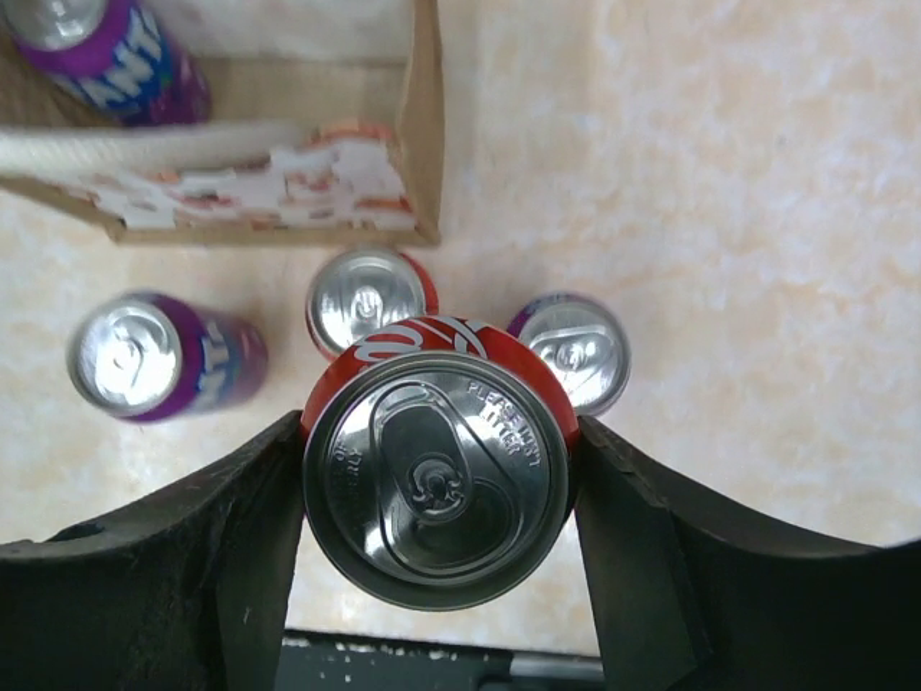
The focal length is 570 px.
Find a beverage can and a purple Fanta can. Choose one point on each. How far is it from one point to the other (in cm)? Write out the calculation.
Beverage can: pixel (442, 431), depth ≈ 11.3 cm
Purple Fanta can: pixel (107, 51), depth ≈ 27.6 cm
Difference across the image ≈ 23.7 cm
Depth difference = 27.6 - 11.3 = 16.3 cm
Straight-line distance = sqrt(difference across the image^2 + depth difference^2) = sqrt(23.7^2 + 16.3^2) = 28.8 cm
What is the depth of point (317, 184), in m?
0.272
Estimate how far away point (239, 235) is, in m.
0.370
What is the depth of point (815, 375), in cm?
37.8
